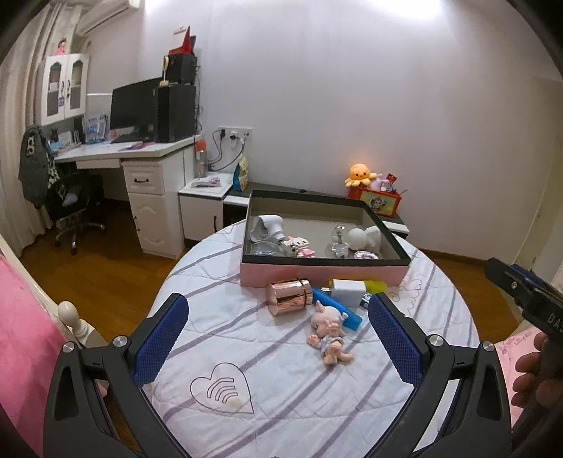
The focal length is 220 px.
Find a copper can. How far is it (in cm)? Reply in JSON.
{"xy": [290, 298], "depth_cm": 26.5}
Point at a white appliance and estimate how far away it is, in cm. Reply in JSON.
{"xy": [267, 229], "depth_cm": 37.6}
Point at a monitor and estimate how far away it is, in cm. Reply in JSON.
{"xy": [137, 106], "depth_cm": 113.4}
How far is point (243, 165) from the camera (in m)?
1.341
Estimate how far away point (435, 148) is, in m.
1.209
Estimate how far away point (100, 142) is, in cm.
134.0
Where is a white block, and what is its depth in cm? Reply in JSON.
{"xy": [348, 291], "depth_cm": 28.4}
